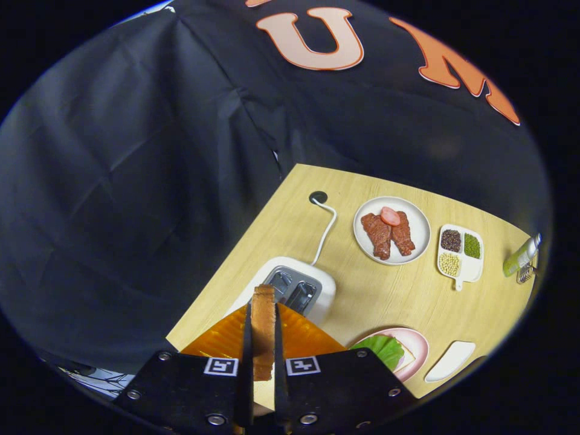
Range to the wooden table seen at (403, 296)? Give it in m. 0.354 m.
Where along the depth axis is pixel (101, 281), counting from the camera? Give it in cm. 44.1 cm.
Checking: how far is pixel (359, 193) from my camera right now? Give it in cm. 57.6 cm.
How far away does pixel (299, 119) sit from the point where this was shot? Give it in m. 0.798 m.
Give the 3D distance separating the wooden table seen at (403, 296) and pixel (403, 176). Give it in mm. 521 mm.
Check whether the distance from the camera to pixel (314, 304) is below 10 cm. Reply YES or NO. NO.
